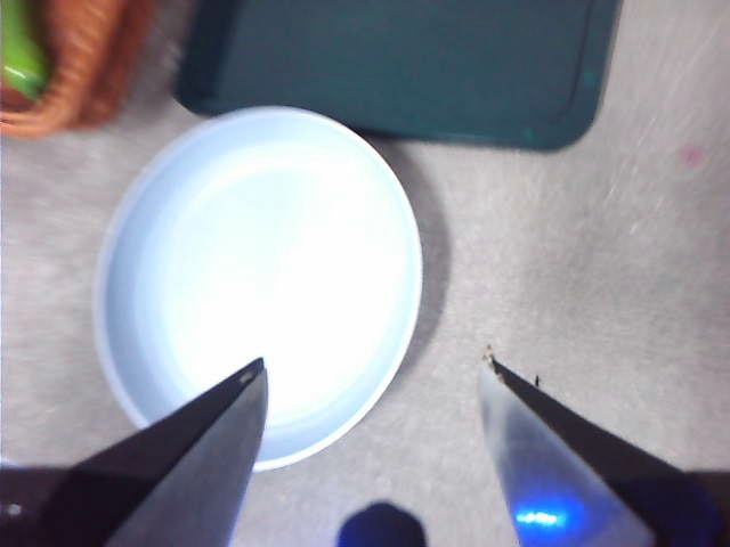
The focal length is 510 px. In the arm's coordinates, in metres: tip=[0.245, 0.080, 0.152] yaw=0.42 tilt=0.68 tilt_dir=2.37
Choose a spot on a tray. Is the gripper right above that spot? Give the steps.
Tray: pixel (400, 63)
Going straight down, the gripper lands at: (450, 389)
Offset right in the image ≈ -0.021 m
Offset up in the image ≈ 0.187 m
Image right, in the arm's axes = (cos(yaw), sin(yaw)) = (cos(0.42), sin(0.42)) = (0.913, 0.408)
Image up, in the arm's axes = (-sin(yaw), cos(yaw)) = (-0.408, 0.913)
Move = offset right × image right + offset up × image up = -0.021 × (0.913, 0.408) + 0.187 × (-0.408, 0.913) = (-0.095, 0.162) m
Goal = tip + move = (0.245, 0.080) + (-0.095, 0.162) = (0.150, 0.242) m
Distance to move = √((-0.095)² + 0.162²) = 0.188 m
Lined up (within 0.02 m)? 0.188 ≥ 0.02, so no
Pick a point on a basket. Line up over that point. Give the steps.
Basket: pixel (80, 58)
Going straight down, the gripper lands at: (450, 389)
Offset right in the image ≈ -0.193 m
Offset up in the image ≈ 0.181 m
Image right, in the arm's axes = (cos(yaw), sin(yaw)) = (cos(0.42), sin(0.42)) = (0.913, 0.408)
Image up, in the arm's axes = (-sin(yaw), cos(yaw)) = (-0.408, 0.913)
Move = offset right × image right + offset up × image up = -0.193 × (0.913, 0.408) + 0.181 × (-0.408, 0.913) = (-0.250, 0.087) m
Goal = tip + move = (0.245, 0.080) + (-0.250, 0.087) = (-0.005, 0.167) m
Distance to move = √((-0.250)² + 0.087²) = 0.265 m
Lined up to begin with (within 0.02 m)? 0.265 ≥ 0.02, so no
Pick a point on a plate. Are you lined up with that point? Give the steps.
Plate: pixel (257, 274)
Going straight down, the gripper lands at: (450, 389)
Offset right in the image ≈ -0.113 m
Offset up in the image ≈ 0.068 m
Image right, in the arm's axes = (cos(yaw), sin(yaw)) = (cos(0.42), sin(0.42)) = (0.913, 0.408)
Image up, in the arm's axes = (-sin(yaw), cos(yaw)) = (-0.408, 0.913)
Move = offset right × image right + offset up × image up = -0.113 × (0.913, 0.408) + 0.068 × (-0.408, 0.913) = (-0.131, 0.016) m
Goal = tip + move = (0.245, 0.080) + (-0.131, 0.016) = (0.114, 0.096) m
Distance to move = √((-0.131)² + 0.016²) = 0.132 m
Lined up (within 0.02 m)? 0.132 ≥ 0.02, so no
